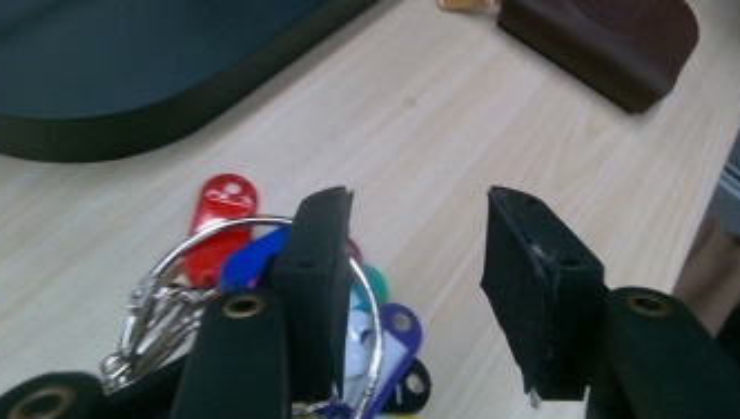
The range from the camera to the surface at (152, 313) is 166 mm.
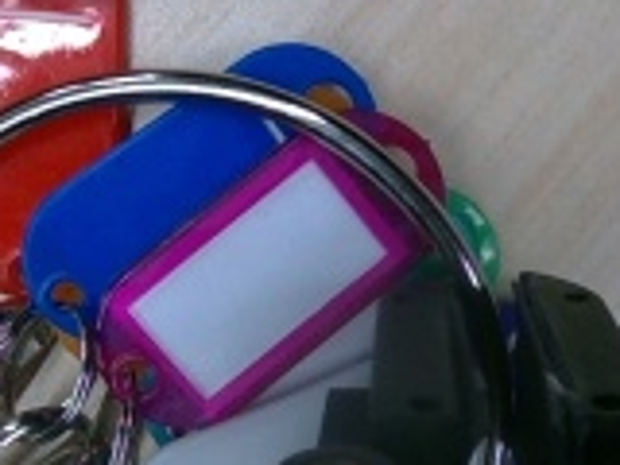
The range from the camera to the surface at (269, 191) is 102 mm.
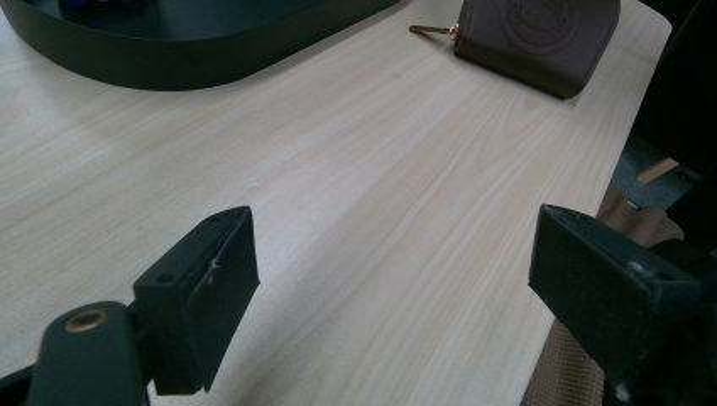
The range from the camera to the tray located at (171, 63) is 172 mm.
